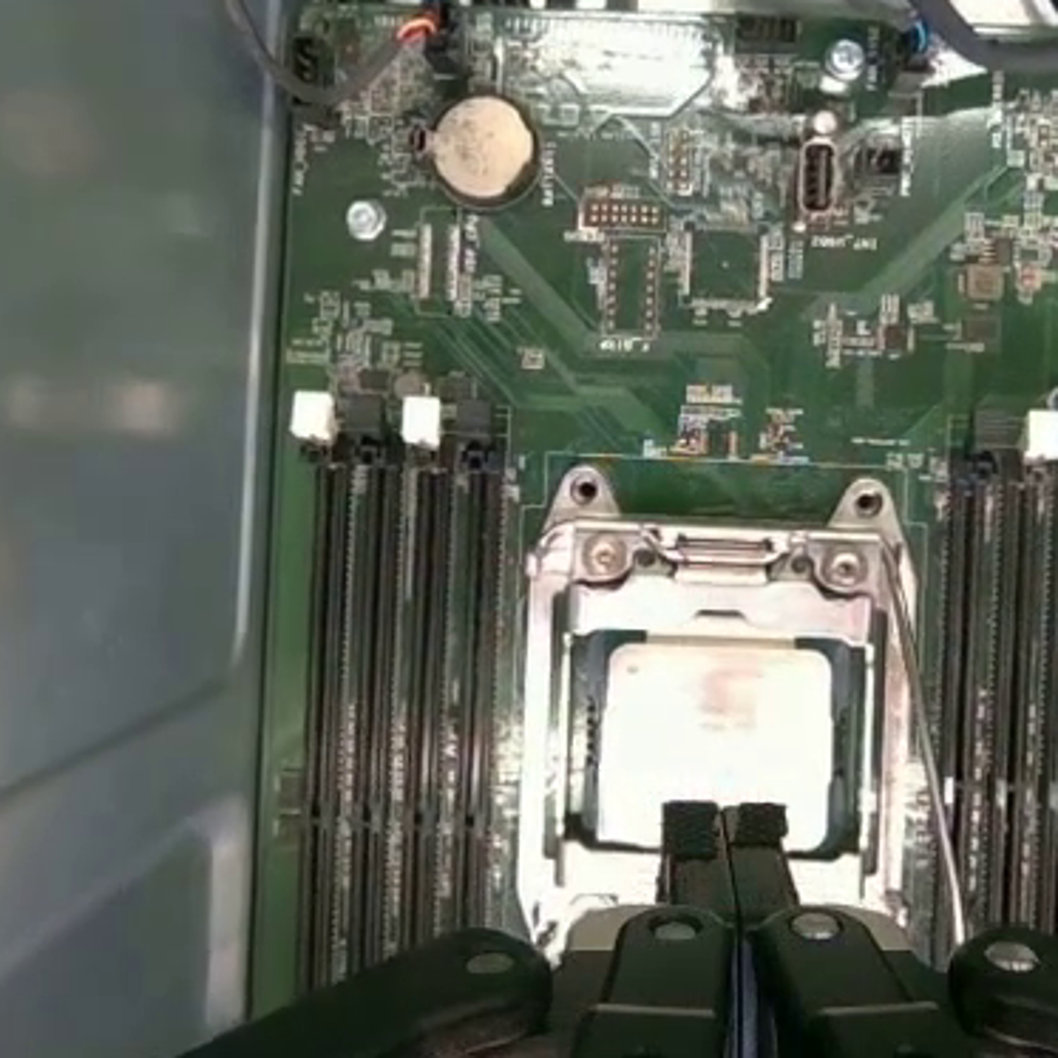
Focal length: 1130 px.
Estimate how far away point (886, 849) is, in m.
0.218
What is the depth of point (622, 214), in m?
0.224
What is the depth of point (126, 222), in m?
0.168
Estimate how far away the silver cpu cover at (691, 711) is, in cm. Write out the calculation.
True size ≈ 7.5 cm
Opposite edges: (527, 709), (910, 715)
Apparent size = √((910 − 527)² + (715 − 709)²) = 383 px
Depth = focal length × true size ÷ apparent size = 1130 × 7.5 ÷ 383 = 22.1 cm
